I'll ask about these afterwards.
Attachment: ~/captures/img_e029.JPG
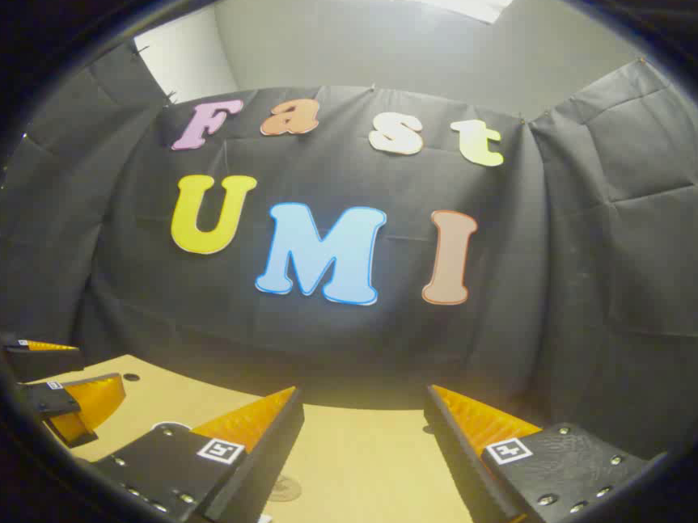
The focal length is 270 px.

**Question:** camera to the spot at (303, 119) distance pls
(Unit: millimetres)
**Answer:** 894mm

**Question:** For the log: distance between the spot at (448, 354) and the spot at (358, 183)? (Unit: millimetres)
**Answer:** 677mm

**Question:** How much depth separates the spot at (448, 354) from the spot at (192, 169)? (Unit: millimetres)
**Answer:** 138mm

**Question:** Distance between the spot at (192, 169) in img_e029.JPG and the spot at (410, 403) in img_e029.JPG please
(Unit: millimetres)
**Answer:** 1218mm

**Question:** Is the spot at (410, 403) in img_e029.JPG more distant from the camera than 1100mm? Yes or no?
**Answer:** no

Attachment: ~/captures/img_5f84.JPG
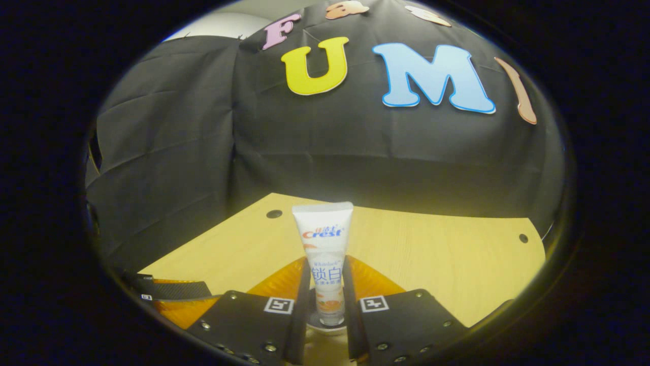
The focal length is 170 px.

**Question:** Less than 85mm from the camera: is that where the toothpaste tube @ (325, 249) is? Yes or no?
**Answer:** no

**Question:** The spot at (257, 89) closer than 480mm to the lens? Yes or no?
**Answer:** no

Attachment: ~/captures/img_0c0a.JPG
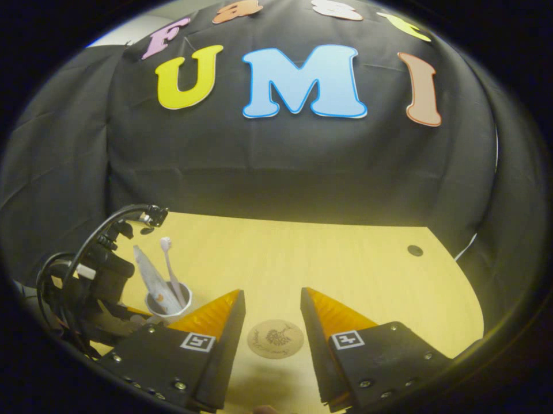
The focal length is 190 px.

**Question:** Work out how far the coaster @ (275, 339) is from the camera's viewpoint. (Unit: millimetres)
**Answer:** 227mm

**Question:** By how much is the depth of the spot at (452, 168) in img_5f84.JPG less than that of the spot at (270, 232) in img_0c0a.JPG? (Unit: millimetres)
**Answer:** 161mm

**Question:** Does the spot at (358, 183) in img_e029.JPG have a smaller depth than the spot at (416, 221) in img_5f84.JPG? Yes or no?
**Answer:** no

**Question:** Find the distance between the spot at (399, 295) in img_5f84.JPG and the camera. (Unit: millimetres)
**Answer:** 69mm

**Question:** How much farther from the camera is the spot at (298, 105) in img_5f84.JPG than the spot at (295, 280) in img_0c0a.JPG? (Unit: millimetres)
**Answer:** 216mm

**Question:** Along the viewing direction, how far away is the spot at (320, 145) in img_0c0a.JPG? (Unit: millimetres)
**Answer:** 506mm

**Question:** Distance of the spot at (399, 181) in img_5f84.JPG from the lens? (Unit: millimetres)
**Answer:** 493mm

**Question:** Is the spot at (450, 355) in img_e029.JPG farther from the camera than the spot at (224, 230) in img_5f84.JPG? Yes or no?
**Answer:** yes

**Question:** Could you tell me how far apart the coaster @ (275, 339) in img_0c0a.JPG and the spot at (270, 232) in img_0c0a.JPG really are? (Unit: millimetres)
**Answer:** 353mm

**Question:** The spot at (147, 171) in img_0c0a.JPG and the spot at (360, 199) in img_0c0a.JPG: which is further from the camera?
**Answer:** the spot at (147, 171) in img_0c0a.JPG

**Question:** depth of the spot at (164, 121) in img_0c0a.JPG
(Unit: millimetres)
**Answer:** 566mm

